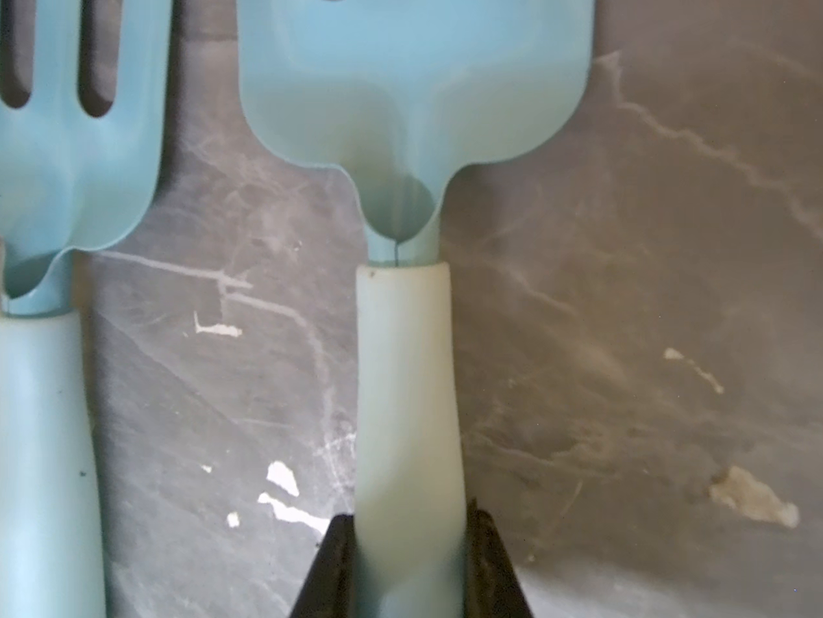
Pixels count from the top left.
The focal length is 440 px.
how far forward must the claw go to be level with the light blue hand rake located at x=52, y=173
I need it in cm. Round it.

Approximately 5 cm

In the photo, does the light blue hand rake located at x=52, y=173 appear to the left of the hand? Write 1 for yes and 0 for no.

1

